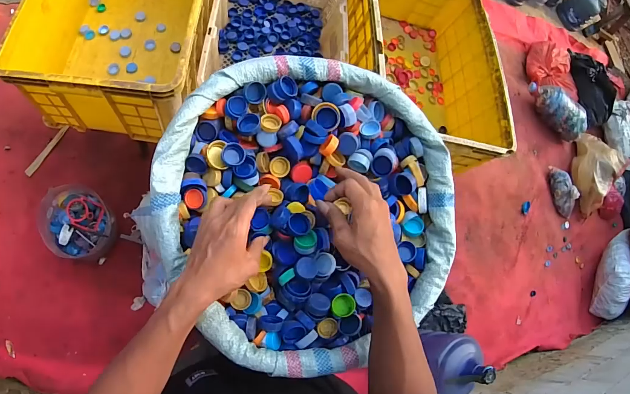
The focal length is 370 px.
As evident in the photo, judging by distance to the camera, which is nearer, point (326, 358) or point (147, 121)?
point (326, 358)

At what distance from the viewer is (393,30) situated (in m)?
1.272

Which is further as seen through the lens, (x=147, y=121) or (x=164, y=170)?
(x=147, y=121)

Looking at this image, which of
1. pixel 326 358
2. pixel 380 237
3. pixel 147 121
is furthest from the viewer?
pixel 147 121

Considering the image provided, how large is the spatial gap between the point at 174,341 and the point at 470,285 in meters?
1.555

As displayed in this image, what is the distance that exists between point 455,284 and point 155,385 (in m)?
1.578

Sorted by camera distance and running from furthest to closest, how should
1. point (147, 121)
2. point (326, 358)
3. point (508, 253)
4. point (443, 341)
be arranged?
point (508, 253), point (443, 341), point (147, 121), point (326, 358)

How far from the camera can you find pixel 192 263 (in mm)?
384

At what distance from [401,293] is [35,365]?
4.885 feet

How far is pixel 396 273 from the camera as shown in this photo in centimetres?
40.8

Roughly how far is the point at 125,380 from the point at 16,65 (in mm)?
685

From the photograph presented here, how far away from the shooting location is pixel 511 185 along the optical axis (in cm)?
178.3

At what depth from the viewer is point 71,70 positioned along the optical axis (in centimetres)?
81.3

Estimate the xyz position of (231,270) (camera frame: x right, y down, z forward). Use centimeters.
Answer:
(-8.7, 8.0, 38.7)

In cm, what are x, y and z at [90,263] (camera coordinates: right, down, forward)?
(-84.4, 28.1, 122.3)

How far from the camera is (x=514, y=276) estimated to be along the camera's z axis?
1705 mm

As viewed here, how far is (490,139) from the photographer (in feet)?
3.219

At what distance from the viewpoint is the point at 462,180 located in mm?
1646

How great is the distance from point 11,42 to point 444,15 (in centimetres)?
135.8

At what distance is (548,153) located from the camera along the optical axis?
6.348 feet

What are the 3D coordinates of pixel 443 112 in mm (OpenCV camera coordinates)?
(464, -283, 1235)

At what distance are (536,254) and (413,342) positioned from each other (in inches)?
70.39

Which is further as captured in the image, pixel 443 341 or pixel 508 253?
pixel 508 253
